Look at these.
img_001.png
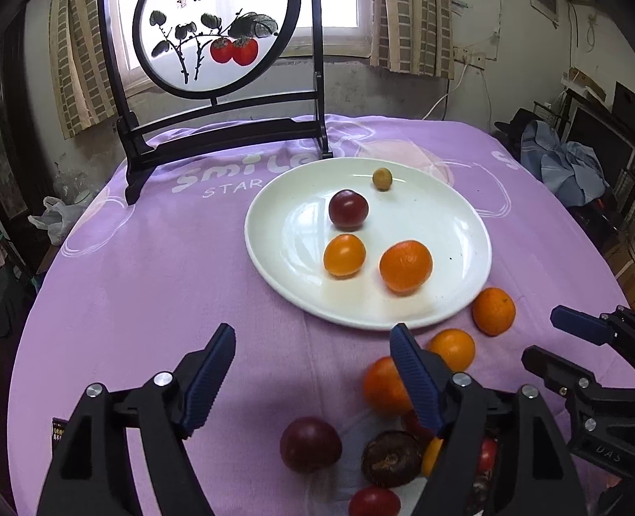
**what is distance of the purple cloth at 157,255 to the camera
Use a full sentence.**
Measured from the camera, the purple cloth at 157,255 is 26.1 centimeters away.

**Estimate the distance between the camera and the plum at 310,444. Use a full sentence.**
The plum at 310,444 is at a depth of 12.0 centimeters.

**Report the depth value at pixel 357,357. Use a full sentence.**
The distance from the camera to pixel 357,357 is 18.8 centimeters.

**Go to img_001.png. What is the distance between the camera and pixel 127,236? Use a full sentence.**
From where the picture was taken, pixel 127,236 is about 28.3 centimeters away.

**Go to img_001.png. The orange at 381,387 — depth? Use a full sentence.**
The image puts the orange at 381,387 at a depth of 14.6 centimeters.

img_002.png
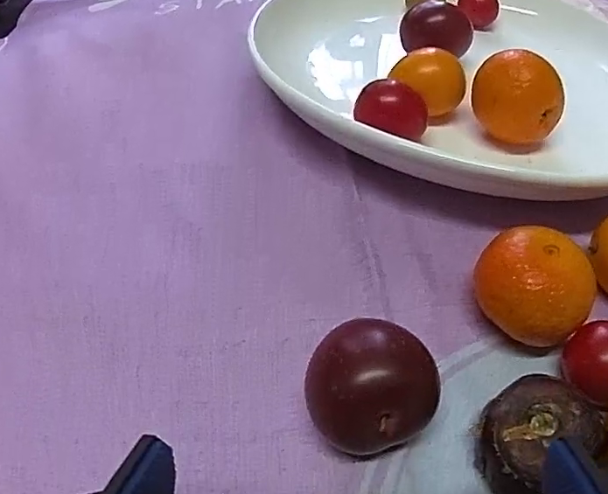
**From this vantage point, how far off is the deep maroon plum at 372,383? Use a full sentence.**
The deep maroon plum at 372,383 lies at roughly 13.8 centimeters from the camera.

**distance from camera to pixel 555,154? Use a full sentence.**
Pixel 555,154 has a depth from the camera of 24.3 centimeters.

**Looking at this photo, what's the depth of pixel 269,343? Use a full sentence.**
Along the camera's viewing axis, pixel 269,343 is 18.2 centimeters out.

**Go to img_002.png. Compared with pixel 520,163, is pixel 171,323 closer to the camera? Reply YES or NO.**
YES

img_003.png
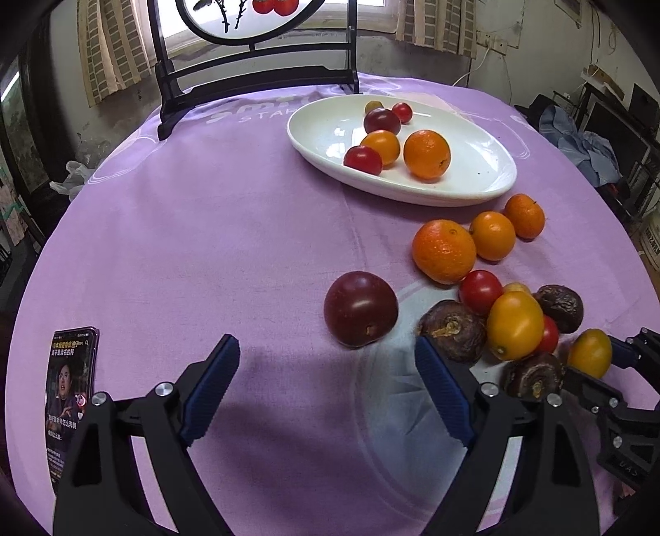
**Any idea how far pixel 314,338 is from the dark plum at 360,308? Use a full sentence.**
The 3D distance between pixel 314,338 and the dark plum at 360,308 comes to 3.8 centimeters.

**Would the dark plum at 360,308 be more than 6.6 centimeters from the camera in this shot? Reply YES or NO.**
YES

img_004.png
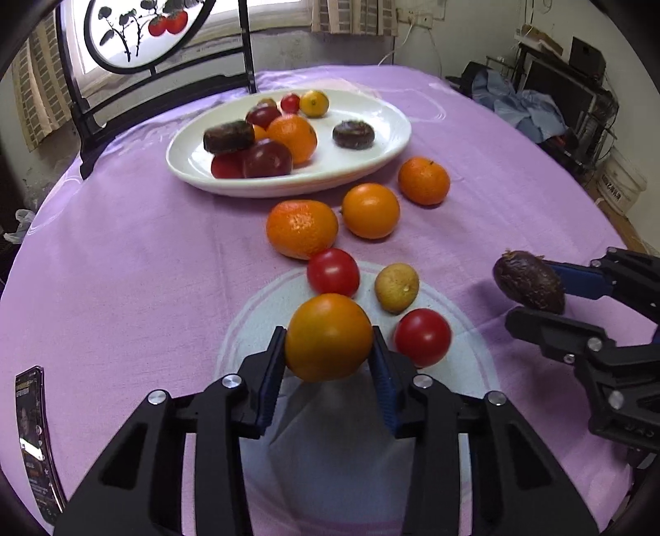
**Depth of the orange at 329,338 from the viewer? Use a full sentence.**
The estimated depth of the orange at 329,338 from the camera is 9.4 centimeters.

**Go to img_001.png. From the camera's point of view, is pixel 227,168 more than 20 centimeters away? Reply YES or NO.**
YES

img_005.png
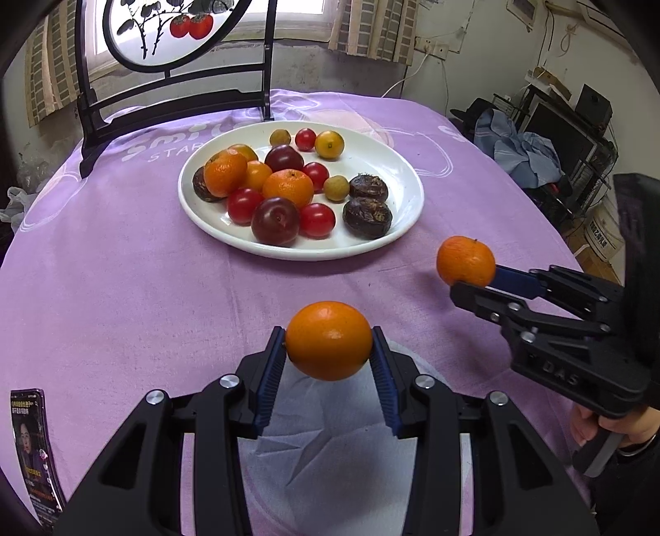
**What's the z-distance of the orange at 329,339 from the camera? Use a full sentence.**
The camera sees the orange at 329,339 at a depth of 9.9 centimeters.

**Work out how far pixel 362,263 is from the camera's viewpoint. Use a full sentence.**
Pixel 362,263 is at a depth of 21.7 centimeters.

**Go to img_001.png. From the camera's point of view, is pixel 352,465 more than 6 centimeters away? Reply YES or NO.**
YES

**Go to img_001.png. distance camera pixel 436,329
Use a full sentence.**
The camera sees pixel 436,329 at a depth of 20.1 centimeters.

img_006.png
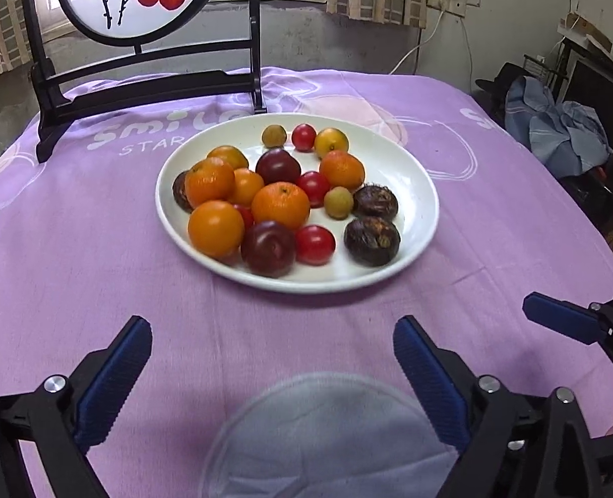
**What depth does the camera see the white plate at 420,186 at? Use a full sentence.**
From the lens, the white plate at 420,186 is about 28.5 centimeters away.

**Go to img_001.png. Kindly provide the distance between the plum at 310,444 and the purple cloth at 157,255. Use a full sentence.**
A straight line from the plum at 310,444 to the purple cloth at 157,255 would be 25.7 centimeters long.

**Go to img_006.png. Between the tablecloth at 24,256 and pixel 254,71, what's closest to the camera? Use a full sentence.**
Between the tablecloth at 24,256 and pixel 254,71, the one more in the foreground is the tablecloth at 24,256.

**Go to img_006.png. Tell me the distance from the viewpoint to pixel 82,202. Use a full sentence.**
Pixel 82,202 appears at a camera distance of 26.3 centimeters.

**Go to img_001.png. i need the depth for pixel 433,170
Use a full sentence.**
Pixel 433,170 sits 35.8 centimeters from the camera.

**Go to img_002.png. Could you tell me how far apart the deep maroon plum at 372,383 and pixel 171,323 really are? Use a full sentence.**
Going straight from the deep maroon plum at 372,383 to pixel 171,323 covers 8.3 centimeters.

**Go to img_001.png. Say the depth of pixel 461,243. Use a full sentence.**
The distance from the camera to pixel 461,243 is 25.3 centimeters.

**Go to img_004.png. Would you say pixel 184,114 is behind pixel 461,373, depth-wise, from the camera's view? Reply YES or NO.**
YES

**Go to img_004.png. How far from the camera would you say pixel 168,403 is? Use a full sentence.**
Pixel 168,403 lies at roughly 6.2 centimeters from the camera.

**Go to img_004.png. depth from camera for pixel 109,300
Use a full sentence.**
Seen from the camera, pixel 109,300 lies at a depth of 14.2 centimeters.

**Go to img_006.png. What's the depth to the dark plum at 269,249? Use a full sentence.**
Looking through the camera, the dark plum at 269,249 is about 19.9 centimeters away.

